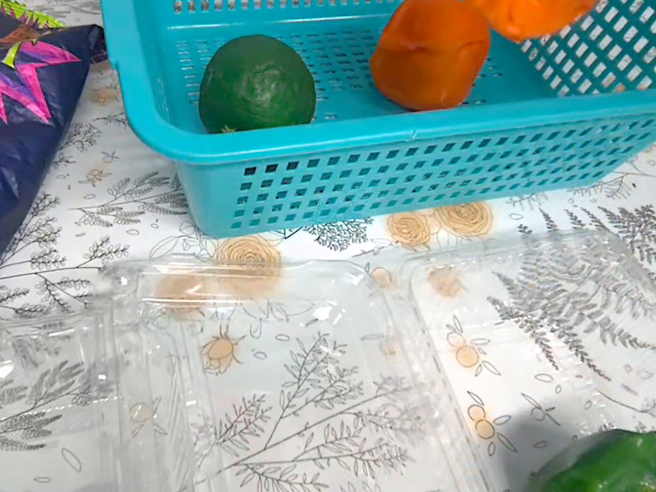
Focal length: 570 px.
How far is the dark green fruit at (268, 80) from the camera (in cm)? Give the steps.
Real size ≈ 6.5 cm
Edge pixels: (200, 87), (313, 76)
Size in the image = √((313 - 200)² + (87 - 76)²) = 114 px
Depth = focal length × real size / size in the image = 570 × 6.5 / 114 = 32.5 cm
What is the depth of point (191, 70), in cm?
41.3
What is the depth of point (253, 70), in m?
0.317
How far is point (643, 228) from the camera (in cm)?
37.5
